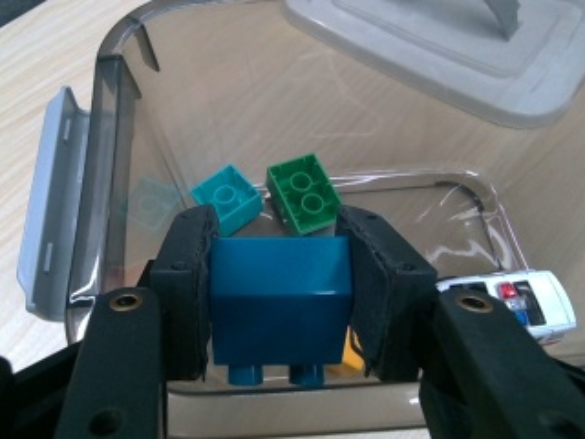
Prompt: Distance, the dark blue plastic building block at 280,297 to the green block at 302,192?
Response: Roughly 0.152m

Prompt: ok so the white toy car and the dark blue plastic building block at 280,297, which one is further away from the camera in this shot
Response: The white toy car

Prompt: Straight-line distance, the white toy car at 525,304 to the teal block at 229,196?
Response: Roughly 0.162m

